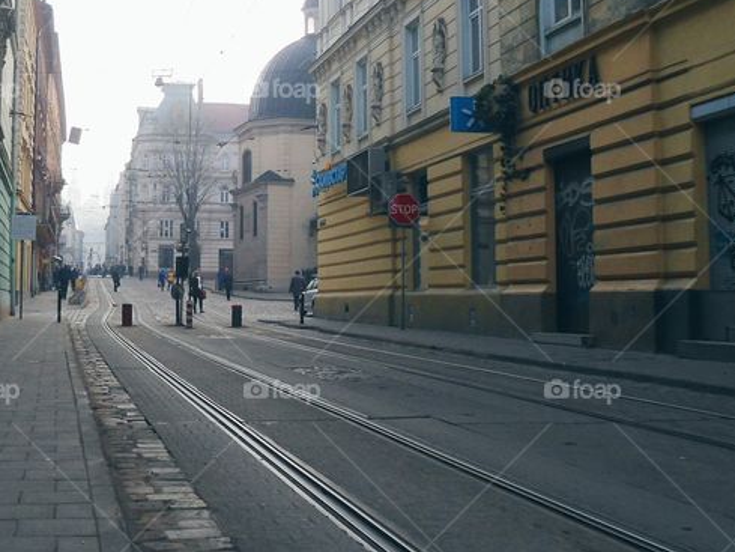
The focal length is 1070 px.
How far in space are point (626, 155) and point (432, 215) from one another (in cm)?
836

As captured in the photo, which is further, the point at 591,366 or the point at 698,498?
the point at 591,366

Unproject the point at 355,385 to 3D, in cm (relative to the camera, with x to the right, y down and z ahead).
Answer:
(-15, 124, 1245)

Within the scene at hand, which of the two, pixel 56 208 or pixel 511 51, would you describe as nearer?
pixel 511 51

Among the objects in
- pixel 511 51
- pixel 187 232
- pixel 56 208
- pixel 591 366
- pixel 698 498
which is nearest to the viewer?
pixel 698 498

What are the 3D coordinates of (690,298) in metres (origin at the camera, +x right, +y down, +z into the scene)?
(4.47, 0.28, 15.64)

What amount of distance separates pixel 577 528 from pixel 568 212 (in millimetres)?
14201

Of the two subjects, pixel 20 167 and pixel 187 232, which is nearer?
pixel 20 167

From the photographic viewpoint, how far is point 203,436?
836 cm

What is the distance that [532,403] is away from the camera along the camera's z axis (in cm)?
1084

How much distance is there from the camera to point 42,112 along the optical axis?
5510 cm

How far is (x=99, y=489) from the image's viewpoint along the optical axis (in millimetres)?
5962

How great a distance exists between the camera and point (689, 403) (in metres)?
10.8

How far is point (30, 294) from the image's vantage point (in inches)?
2023

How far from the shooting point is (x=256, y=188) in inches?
2613

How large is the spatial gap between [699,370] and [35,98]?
41.6 metres

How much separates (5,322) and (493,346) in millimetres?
15487

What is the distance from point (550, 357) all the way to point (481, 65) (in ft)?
27.8

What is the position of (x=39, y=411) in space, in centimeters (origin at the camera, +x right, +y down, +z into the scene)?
(-287, 119, 932)

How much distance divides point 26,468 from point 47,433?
148 centimetres

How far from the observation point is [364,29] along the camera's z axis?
2963 centimetres

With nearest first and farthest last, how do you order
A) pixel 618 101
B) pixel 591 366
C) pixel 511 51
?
1. pixel 591 366
2. pixel 618 101
3. pixel 511 51

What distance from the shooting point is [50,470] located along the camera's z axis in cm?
652
